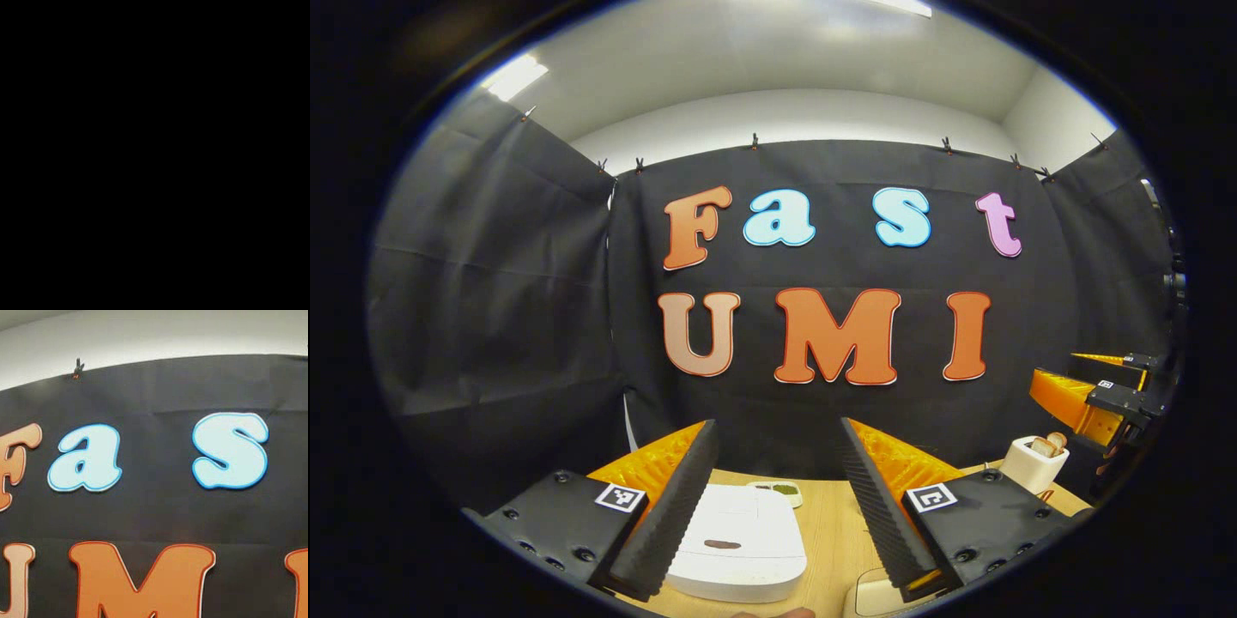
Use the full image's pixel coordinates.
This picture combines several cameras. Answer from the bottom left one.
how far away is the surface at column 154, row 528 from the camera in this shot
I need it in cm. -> 72.3 centimetres
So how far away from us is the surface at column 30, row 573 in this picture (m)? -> 0.759 metres
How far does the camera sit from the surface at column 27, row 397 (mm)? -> 1066 millimetres
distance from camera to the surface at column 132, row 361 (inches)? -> 41.1 inches
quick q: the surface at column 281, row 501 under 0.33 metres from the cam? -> No
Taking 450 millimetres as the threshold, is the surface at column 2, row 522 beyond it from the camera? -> Yes
